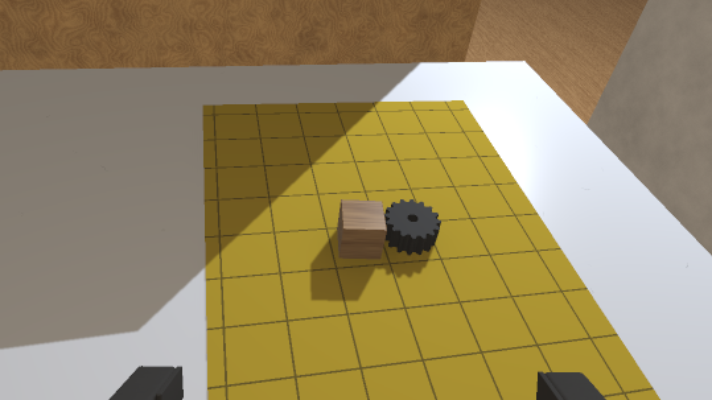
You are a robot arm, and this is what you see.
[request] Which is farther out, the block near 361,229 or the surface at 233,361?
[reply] block near 361,229
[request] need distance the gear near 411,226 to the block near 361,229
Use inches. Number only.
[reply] 2.1
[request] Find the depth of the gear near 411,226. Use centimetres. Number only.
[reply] 46.1
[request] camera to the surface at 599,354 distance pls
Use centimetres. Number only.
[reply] 41.1
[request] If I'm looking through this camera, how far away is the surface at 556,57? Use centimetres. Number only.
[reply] 247.5
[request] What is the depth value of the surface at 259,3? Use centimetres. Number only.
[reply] 81.7
